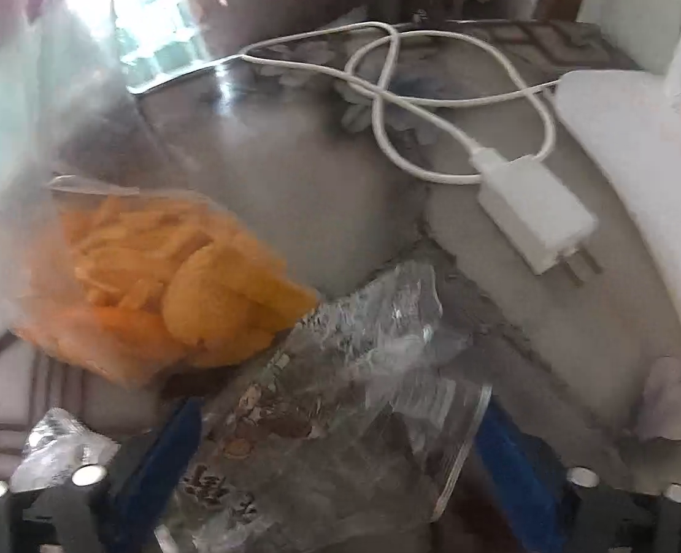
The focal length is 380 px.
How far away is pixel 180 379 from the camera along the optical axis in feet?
0.444

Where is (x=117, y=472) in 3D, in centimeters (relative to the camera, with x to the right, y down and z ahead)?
(-4.7, 4.0, 6.1)

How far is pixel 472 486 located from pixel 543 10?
15.72 inches

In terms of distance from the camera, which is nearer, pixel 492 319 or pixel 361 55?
pixel 492 319

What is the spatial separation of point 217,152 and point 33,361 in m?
0.159

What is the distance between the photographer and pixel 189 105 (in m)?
0.236

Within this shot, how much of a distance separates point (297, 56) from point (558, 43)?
0.213 m

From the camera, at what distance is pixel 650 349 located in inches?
4.55

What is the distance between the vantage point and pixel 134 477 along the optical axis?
0.199 feet

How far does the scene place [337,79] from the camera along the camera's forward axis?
0.224 meters

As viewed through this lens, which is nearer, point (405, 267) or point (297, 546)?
point (297, 546)

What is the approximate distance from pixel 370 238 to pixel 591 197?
0.114m

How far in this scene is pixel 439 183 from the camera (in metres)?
0.168

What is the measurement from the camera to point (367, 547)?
0.100 meters

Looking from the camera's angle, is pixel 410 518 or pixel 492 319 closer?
pixel 410 518

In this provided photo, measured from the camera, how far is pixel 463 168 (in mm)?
169

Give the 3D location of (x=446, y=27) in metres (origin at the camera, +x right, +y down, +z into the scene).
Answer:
(0.085, -0.202, 0.246)

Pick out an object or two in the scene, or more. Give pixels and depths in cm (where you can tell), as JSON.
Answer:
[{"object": "clear printed wrapper", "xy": [324, 427]}, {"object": "white charger", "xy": [538, 218], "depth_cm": 13.5}, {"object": "chip bag", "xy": [170, 292], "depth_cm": 11.5}]
